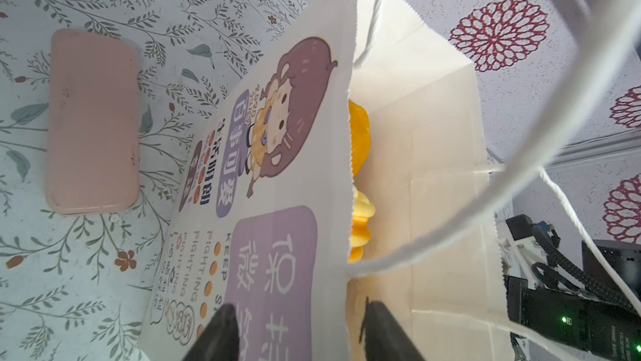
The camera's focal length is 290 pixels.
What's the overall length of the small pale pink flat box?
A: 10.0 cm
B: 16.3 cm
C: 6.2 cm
B
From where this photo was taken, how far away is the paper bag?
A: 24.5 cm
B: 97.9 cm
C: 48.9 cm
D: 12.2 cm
D
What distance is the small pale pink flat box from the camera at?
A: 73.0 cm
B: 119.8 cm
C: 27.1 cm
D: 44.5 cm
C
